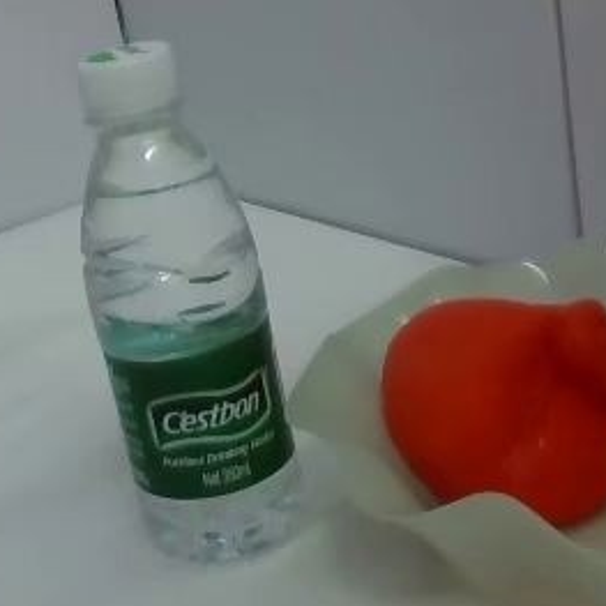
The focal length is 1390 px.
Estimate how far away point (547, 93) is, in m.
0.60
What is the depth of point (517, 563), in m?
0.40
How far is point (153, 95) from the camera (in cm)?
43.5
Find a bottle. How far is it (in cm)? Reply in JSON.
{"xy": [176, 284], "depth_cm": 44.8}
